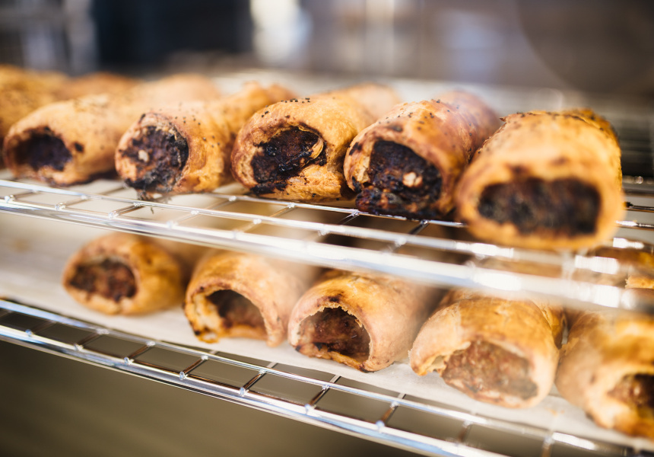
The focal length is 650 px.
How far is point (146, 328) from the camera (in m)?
0.356
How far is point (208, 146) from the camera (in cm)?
31.6
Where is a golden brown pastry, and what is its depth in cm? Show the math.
Pixel: (188, 142)
Endpoints: (122, 178), (285, 90)
Size in the image = sqrt((285 - 122)**2 + (178 - 90)**2) = 185 px
Real size ~ 9.0 cm
Distance = focal length * real size / size in the image = 650 * 9.0 / 185 = 31.6 cm
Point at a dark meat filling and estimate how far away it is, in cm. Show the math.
Pixel: (543, 206)
Endpoints: (479, 202), (598, 209)
Size in the image = sqrt((598 - 479)**2 + (209 - 202)**2) = 119 px
Real size ~ 4.3 cm
Distance = focal length * real size / size in the image = 650 * 4.3 / 119 = 23.5 cm
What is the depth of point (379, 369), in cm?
29.9
